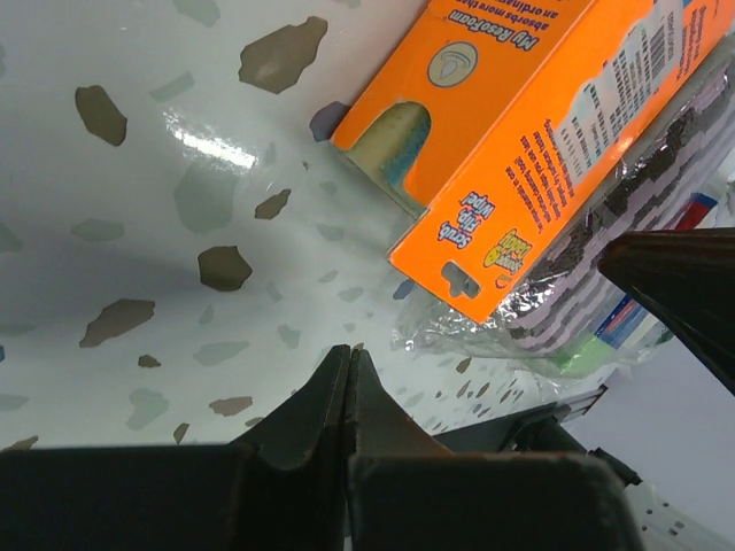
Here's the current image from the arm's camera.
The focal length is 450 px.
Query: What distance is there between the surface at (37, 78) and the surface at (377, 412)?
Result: Estimated: 0.095 m.
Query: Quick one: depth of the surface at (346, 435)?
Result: I'd estimate 0.078 m.
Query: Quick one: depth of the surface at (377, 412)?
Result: 0.089 m or so.
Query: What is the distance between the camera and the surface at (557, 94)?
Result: Somewhere near 0.109 m.
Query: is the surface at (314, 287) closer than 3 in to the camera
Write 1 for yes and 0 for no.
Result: 0
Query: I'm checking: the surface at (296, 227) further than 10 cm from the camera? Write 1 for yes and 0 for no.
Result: 1
